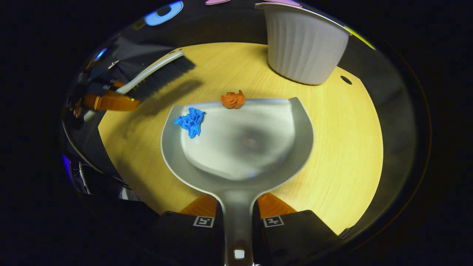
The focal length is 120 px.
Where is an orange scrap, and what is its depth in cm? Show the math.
Location: (232, 99)
Opposite edges: (221, 102), (245, 97)
Size in the image = sqrt((245 - 221)^2 + (102 - 97)^2) = 25 px
Real size: about 3.6 cm
Distance = focal length * real size / size in the image = 120 * 3.6 / 25 = 17.3 cm
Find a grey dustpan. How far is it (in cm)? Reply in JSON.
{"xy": [240, 147], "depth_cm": 15.4}
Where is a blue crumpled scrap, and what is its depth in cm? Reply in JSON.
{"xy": [190, 120], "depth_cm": 16.3}
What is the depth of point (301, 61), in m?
0.165
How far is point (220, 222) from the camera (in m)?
0.064
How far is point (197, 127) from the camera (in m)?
0.165
